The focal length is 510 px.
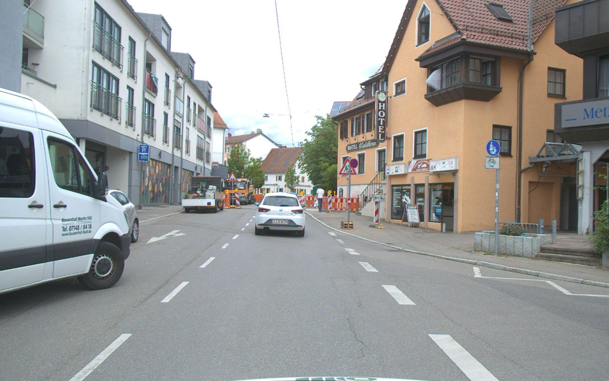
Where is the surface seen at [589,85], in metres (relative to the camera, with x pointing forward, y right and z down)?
(15.75, 8.61, -2.99)

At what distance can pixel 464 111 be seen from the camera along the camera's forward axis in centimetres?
2196

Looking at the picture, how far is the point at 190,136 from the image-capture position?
47.8m

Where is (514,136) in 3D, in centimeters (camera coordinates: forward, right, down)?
(2281, 911, -217)

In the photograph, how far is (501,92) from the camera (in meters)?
21.7

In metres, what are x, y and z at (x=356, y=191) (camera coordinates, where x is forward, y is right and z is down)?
(38.51, 3.54, 0.29)

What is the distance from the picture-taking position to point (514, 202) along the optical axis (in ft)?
74.6

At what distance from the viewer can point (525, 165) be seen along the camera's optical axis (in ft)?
74.7

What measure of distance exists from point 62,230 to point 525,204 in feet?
67.5

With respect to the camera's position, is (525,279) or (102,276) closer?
(102,276)

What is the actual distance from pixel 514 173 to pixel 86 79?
20.2m

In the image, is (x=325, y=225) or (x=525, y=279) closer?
(x=525, y=279)

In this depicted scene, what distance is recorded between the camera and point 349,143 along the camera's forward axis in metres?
39.8

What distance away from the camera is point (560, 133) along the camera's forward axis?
15.8 metres

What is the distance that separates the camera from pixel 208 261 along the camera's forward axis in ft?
35.8

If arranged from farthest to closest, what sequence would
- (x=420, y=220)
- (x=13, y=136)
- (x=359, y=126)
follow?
(x=359, y=126)
(x=420, y=220)
(x=13, y=136)

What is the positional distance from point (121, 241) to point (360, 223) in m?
19.7

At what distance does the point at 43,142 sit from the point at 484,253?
1134 cm

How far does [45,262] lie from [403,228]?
62.4 feet

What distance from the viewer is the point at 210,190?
32846mm

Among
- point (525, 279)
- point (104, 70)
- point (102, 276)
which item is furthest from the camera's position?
point (104, 70)

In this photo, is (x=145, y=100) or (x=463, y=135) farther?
(x=145, y=100)

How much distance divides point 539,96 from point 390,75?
7.92 m
